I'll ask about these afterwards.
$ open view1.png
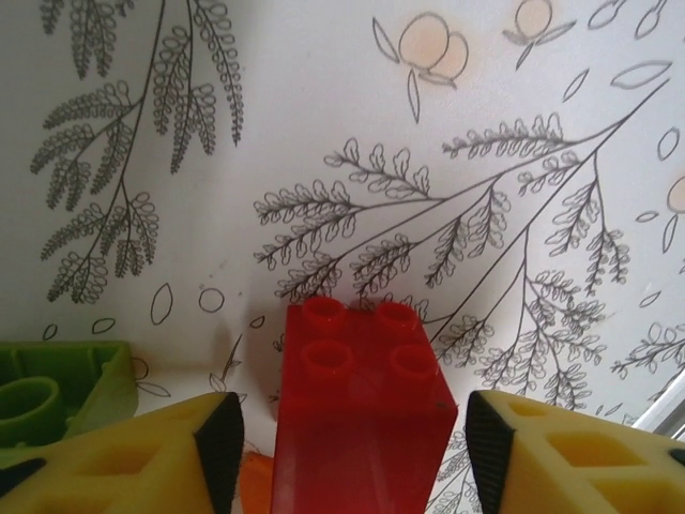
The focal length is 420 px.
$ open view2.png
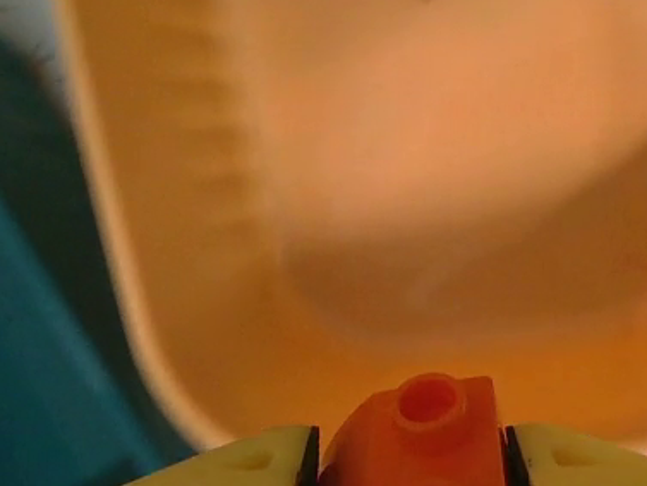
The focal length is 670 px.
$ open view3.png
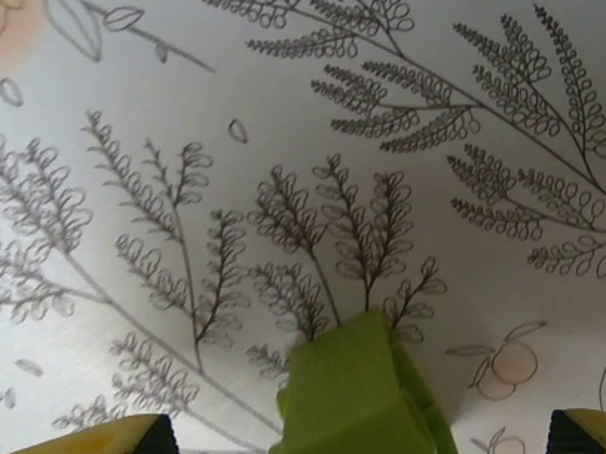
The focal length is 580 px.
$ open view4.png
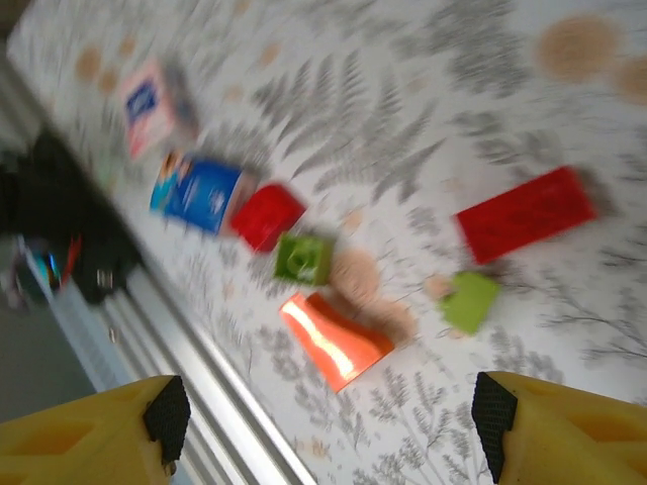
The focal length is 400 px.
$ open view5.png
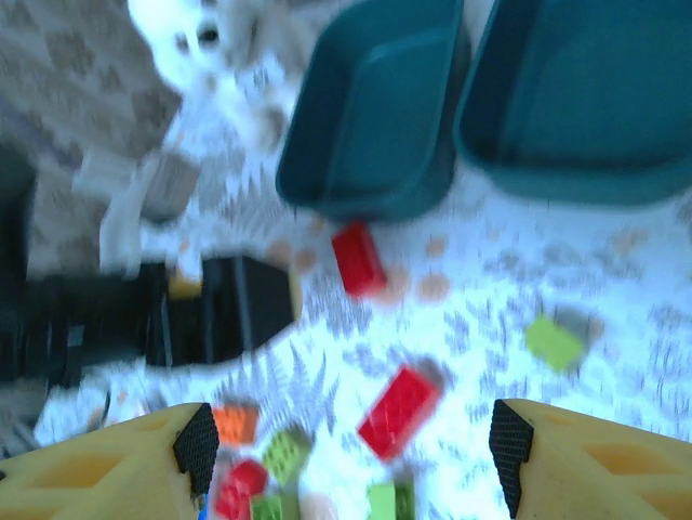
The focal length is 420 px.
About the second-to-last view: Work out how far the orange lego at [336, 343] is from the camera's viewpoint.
23.7 cm
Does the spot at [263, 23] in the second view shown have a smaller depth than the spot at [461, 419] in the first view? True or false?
false
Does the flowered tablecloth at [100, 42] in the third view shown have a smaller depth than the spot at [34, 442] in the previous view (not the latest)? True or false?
false
